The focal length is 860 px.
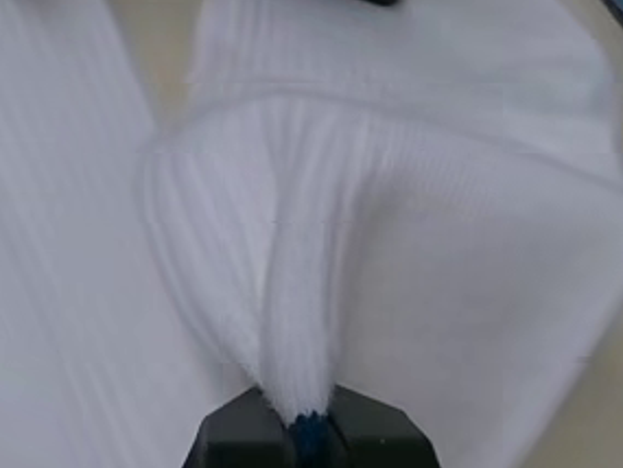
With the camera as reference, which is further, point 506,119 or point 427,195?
point 506,119

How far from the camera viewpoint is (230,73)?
19.0 centimetres

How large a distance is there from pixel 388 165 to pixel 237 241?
0.022 m

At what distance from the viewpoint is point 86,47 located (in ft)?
0.620

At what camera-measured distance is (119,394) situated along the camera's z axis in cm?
14.3

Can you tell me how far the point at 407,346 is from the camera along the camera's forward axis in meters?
0.117

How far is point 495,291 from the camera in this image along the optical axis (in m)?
0.119

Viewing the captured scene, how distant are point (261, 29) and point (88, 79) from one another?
41mm

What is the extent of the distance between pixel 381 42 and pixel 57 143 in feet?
0.256

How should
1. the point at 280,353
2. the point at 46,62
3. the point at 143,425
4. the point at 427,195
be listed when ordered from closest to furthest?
1. the point at 280,353
2. the point at 427,195
3. the point at 143,425
4. the point at 46,62

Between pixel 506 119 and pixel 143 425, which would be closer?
pixel 143 425

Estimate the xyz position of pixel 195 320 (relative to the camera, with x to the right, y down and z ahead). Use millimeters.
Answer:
(-17, 13, 124)

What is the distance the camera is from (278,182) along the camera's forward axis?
11.4 cm

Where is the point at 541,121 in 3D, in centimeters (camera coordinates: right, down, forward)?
(4.8, -2.3, 19.0)

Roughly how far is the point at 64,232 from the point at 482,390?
8.5 cm

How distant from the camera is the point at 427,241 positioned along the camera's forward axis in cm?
11.5

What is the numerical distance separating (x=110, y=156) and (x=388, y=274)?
8.2 cm

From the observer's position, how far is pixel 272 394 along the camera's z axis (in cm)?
8.6

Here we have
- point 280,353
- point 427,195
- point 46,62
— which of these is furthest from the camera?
point 46,62

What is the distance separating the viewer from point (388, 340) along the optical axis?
116mm

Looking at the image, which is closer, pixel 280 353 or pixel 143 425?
pixel 280 353

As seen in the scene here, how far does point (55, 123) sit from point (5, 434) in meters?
0.068

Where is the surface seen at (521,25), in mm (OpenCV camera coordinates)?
(48, -48, 209)
